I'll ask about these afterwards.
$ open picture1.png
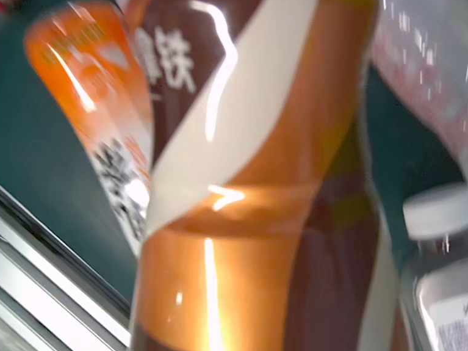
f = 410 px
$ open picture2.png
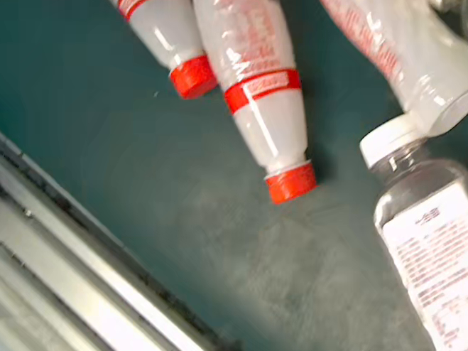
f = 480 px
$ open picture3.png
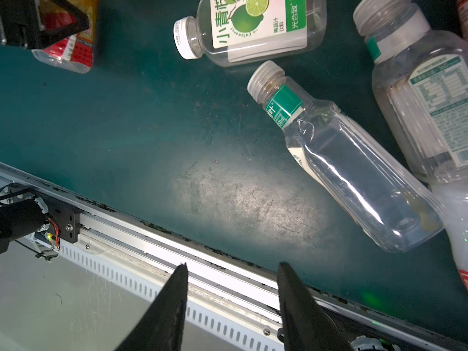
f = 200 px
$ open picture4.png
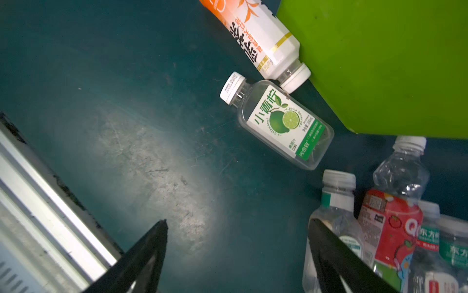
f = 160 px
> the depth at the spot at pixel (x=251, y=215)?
Approximately 251 mm
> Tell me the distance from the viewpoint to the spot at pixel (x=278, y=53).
Approximately 199 mm
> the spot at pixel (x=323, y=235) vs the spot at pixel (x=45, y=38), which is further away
The spot at pixel (x=45, y=38)
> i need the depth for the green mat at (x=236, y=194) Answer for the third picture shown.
Approximately 277 mm
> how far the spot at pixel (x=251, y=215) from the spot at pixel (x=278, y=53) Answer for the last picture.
Approximately 216 mm
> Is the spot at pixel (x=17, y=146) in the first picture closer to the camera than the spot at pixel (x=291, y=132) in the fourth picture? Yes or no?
No
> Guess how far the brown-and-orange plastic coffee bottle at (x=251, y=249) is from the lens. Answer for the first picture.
Approximately 58 mm
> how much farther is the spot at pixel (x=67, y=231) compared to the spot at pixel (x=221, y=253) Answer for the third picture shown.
Approximately 82 mm
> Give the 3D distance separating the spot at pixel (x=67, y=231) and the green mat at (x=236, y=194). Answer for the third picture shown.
Approximately 358 mm
